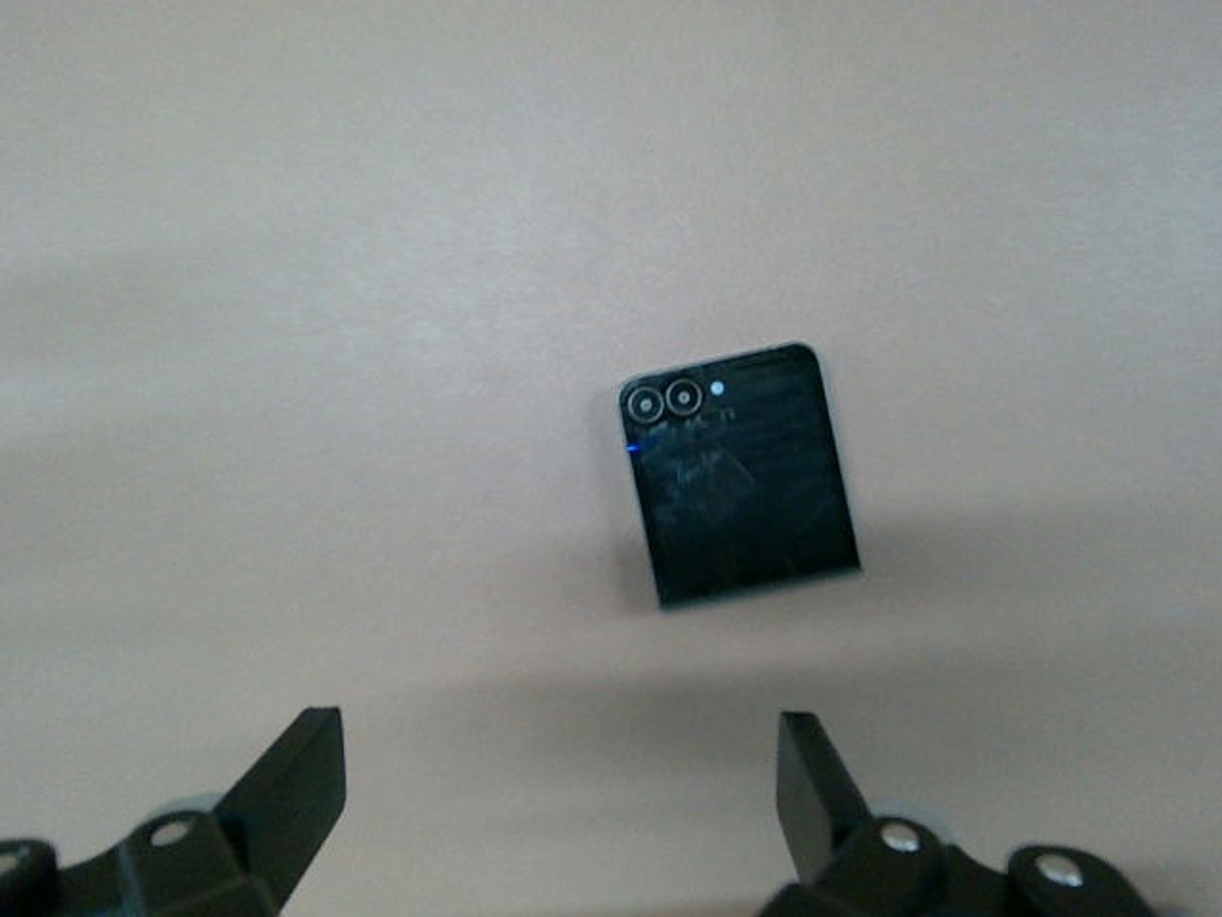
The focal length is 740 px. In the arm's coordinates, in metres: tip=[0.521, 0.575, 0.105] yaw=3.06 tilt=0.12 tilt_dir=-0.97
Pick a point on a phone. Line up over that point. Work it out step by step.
Phone: pixel (728, 438)
Spot straight below the gripper: (605, 617)
Gap right in the image ≈ 0.045 m
Gap up in the image ≈ 0.064 m
Image right, in the arm's axes = (cos(yaw), sin(yaw)) = (cos(3.06), sin(3.06)) = (-0.997, 0.082)
Image up, in the arm's axes = (-sin(yaw), cos(yaw)) = (-0.082, -0.997)
Move = gap right × image right + gap up × image up = 0.045 × (-0.997, 0.082) + 0.064 × (-0.082, -0.997) = (-0.050, -0.060) m
New position = tip + move = (0.521, 0.575) + (-0.050, -0.060) = (0.471, 0.515) m
Length of the move = √((-0.050)² + (-0.060)²) = 0.078 m
Lined up before the move (within 0.02 m)? 0.078 ≥ 0.02, so no
